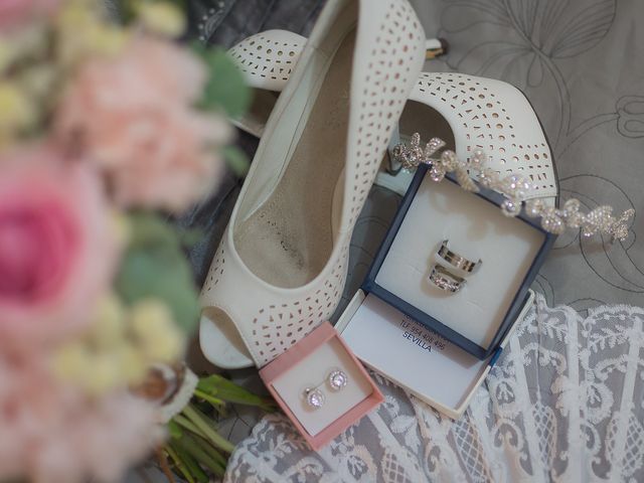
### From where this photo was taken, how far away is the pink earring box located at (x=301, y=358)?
503mm

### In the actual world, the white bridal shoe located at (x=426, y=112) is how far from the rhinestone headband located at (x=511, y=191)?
88mm

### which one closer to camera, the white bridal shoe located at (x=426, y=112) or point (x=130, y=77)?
point (x=130, y=77)

